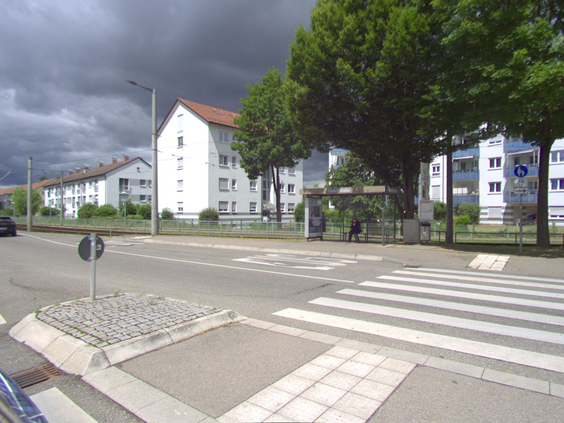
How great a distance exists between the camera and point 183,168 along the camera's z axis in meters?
44.3

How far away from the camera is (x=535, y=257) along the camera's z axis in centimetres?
1088

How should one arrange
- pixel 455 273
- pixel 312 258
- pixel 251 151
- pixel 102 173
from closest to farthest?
1. pixel 455 273
2. pixel 312 258
3. pixel 251 151
4. pixel 102 173

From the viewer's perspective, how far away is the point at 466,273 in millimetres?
8903

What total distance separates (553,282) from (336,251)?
6552mm

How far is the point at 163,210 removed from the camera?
143 feet

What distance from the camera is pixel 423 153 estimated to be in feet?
52.9

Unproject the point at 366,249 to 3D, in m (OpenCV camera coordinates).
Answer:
(3.21, 1.40, 13.29)

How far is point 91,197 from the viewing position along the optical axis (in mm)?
65376

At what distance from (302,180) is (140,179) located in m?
31.3

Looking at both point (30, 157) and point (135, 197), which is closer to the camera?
point (30, 157)

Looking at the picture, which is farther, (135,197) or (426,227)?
(135,197)

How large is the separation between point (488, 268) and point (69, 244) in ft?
64.6

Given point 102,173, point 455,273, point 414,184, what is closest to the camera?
point 455,273

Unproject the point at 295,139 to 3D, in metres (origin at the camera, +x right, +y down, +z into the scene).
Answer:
(1.18, -5.99, 30.22)

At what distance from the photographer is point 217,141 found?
136 ft

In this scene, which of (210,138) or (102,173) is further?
(102,173)

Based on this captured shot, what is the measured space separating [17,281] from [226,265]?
16.6 feet

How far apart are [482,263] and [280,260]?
20.0ft

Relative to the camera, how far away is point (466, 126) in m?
11.1

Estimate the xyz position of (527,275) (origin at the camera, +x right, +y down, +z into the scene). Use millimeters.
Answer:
(6023, 1529, 8561)

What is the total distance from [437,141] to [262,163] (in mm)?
17570

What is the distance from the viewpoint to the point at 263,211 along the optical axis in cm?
4769
